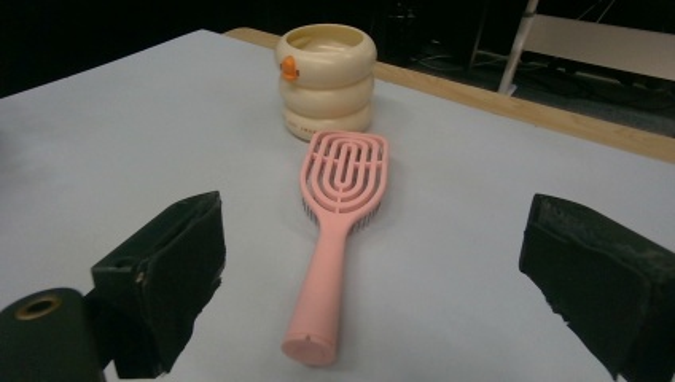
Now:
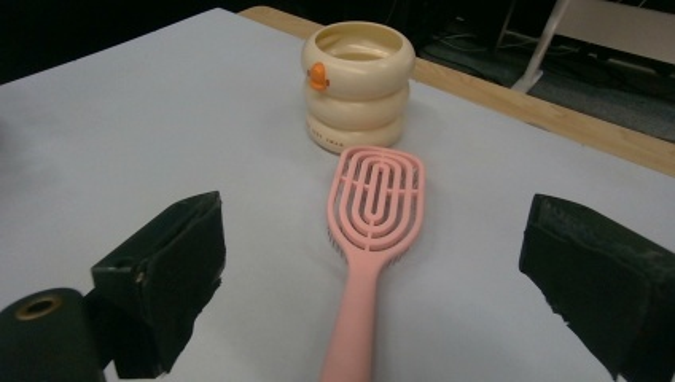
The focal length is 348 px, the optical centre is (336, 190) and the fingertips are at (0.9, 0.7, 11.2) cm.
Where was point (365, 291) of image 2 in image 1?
[334, 246]
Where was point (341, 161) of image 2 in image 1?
[312, 141]
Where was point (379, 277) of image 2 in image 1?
[348, 236]
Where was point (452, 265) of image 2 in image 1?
[417, 227]
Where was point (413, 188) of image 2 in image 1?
[377, 160]
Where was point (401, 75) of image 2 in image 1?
[365, 65]
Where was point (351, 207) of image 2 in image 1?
[321, 178]
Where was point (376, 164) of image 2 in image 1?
[345, 144]
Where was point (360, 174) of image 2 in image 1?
[330, 151]
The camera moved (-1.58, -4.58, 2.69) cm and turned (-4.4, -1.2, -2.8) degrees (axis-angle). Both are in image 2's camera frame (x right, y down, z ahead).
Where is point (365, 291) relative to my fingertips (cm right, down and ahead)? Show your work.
Same point in image 1: (334, 246)
Lens distortion: small
With the camera's turn undone = (334, 246) rotated by (4.4, 1.2, 2.8) degrees = (339, 219)
Parallax in y = 219 - 291 = -72 px
Pixels from centre = 219 - 190 = 29 px
Depth = (focal length * move down - pixels from centre * move ahead) / parallax = (348 * (-4.58) - 29 * 2.69) / (-72) = (-1593.84 - 78.01) / (-72) = -1671.85 / (-72) = 23.2 cm
Right of the camera = (x - centre x) * depth / focal length = (365 - 336) * 23.2 / 348 = 1.9 cm
Down from the camera = (y - centre y) * depth / focal length = (291 - 190) * 23.2 / 348 = 6.7 cm
Offset = (right, down, depth) - fingertips = (1.9, 6.7, 23.2) - (0.9, 0.7, 11.2) = (1.0, 6.0, 12.0) cm
Between the fingers? no
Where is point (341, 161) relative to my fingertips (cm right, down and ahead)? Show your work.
Same point in image 1: (312, 141)
Lens distortion: small
With the camera's turn undone = (312, 141) rotated by (4.4, 1.2, 2.8) degrees = (322, 113)
Parallax in y = 113 - 161 = -48 px
Pixels from centre = 113 - 190 = -77 px
Depth = (focal length * move down - pixels from centre * move ahead) / parallax = (348 * (-4.58) - (-77) * 2.69) / (-48) = (-1593.84 - (-207.13)) / (-48) = -1386.71 / (-48) = 28.9 cm
Right of the camera = (x - centre x) * depth / focal length = (341 - 336) * 28.9 / 348 = 0.4 cm
Down from the camera = (y - centre y) * depth / focal length = (161 - 190) * 28.9 / 348 = -2.4 cm
Offset = (right, down, depth) - fingertips = (0.4, -2.4, 28.9) - (0.9, 0.7, 11.2) = (-0.5, -3.1, 17.7) cm
Between the fingers? no
